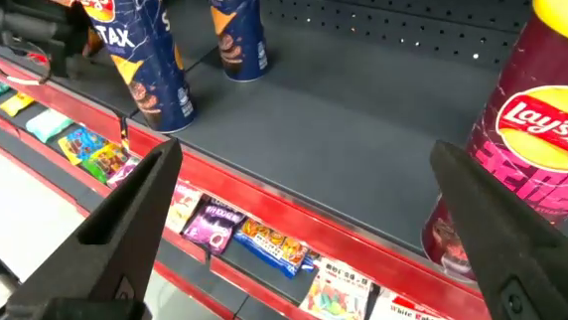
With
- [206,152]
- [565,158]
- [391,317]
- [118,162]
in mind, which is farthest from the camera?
[118,162]

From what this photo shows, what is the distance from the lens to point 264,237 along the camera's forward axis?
2.328ft

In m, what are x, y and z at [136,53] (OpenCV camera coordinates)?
(-0.137, -0.099, 0.302)

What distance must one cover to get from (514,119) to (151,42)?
0.29 meters

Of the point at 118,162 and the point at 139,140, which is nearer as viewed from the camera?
the point at 139,140

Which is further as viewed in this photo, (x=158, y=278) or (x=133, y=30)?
(x=158, y=278)

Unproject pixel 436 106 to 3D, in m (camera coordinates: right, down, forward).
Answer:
(0.178, -0.062, 0.385)

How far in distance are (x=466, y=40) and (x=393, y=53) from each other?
90mm

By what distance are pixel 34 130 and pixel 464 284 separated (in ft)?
4.01

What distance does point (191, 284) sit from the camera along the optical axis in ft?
3.55

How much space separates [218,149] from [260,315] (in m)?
0.80

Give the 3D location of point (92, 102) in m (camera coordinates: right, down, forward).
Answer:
(-0.265, -0.079, 0.449)

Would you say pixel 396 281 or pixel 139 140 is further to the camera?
pixel 139 140

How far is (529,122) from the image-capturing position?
0.15 m

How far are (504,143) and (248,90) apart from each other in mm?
323

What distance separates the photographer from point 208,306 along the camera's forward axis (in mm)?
1063

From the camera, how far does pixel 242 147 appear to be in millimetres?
366

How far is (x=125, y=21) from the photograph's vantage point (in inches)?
10.94

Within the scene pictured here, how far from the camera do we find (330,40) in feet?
1.65

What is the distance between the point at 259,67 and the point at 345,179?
206 millimetres

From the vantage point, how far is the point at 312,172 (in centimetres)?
33.6

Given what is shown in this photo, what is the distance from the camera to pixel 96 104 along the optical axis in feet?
1.46

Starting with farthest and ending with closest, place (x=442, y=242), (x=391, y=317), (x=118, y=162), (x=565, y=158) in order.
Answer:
(x=118, y=162)
(x=391, y=317)
(x=442, y=242)
(x=565, y=158)
